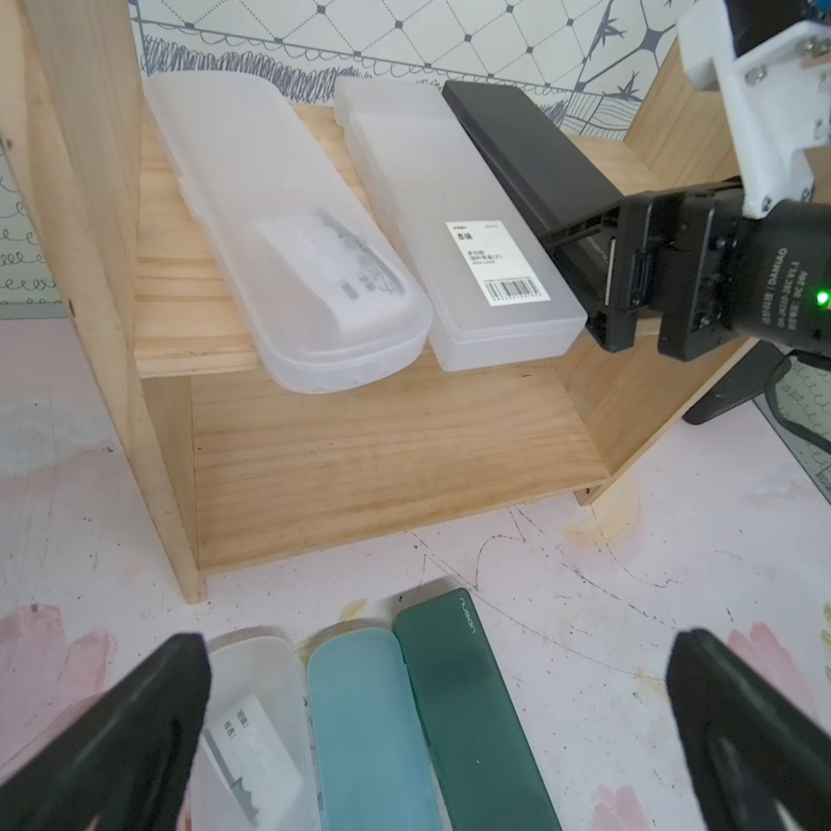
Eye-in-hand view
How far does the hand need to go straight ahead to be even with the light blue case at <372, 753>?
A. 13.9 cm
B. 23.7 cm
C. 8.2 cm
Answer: A
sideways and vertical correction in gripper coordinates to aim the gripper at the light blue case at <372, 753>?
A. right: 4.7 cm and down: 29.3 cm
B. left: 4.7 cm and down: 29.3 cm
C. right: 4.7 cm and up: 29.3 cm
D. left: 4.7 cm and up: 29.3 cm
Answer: B
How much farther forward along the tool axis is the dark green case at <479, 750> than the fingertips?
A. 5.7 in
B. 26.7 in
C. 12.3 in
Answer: A
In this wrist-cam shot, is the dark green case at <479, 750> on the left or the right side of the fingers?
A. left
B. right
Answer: B
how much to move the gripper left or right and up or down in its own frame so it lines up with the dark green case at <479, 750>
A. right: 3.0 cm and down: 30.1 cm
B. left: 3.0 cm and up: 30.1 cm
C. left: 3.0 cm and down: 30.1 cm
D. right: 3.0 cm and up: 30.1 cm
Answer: A
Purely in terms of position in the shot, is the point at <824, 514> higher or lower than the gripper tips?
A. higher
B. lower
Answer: A
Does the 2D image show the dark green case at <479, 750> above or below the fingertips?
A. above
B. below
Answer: B
